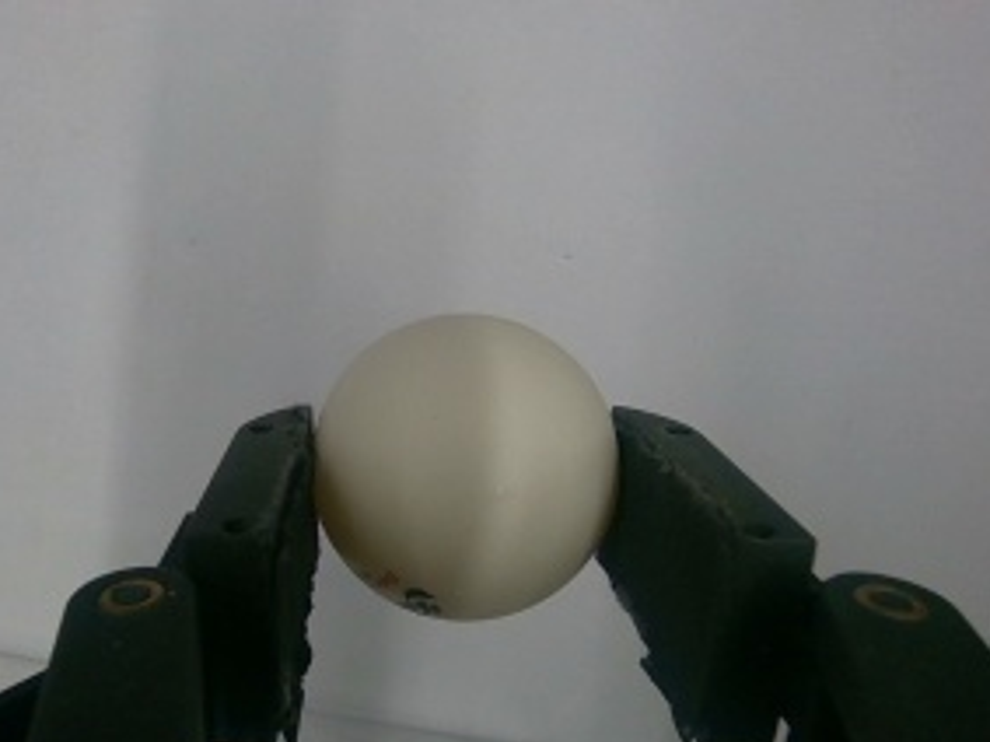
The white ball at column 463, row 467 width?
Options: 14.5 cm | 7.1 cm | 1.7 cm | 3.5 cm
3.5 cm
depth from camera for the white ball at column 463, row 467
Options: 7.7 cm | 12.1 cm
7.7 cm
